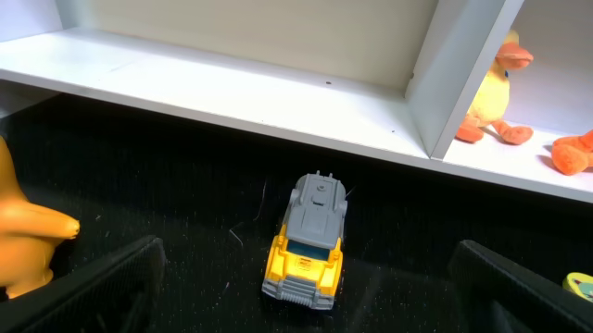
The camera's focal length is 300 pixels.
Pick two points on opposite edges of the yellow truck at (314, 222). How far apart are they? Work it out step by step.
Physical size ≈ 10.8 cm
Endpoints: (296, 302), (325, 176)
Size in the image = sqrt((325 - 296)^2 + (302 - 176)^2) = 129 px
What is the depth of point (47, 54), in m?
0.37
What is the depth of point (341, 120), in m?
0.33
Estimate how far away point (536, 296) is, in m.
0.07
